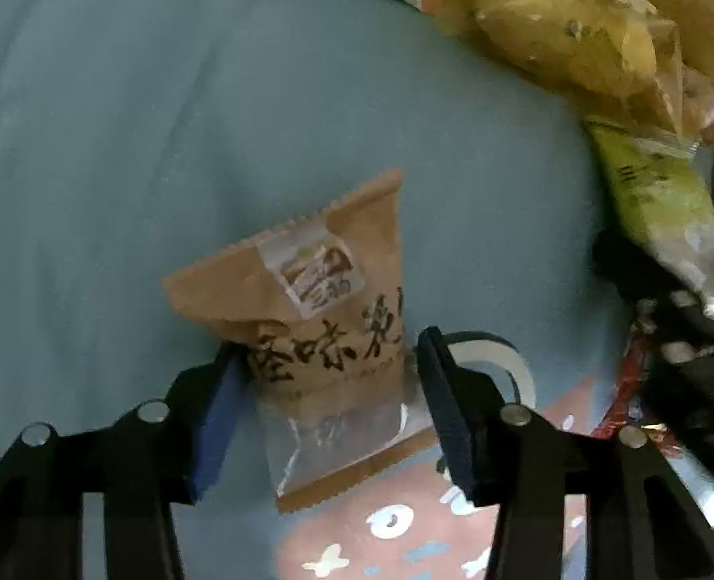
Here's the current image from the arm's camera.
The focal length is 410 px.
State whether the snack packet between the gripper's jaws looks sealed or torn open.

Sealed

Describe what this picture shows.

A black two-jawed gripper is positioned around a brown snack packet with a clear window and Chinese lettering, lying on a blue-grey cloth with a pink cartoon print, with other wrapped items at the right.

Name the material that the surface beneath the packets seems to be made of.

Fabric

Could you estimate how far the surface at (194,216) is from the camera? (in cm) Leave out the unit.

10.0

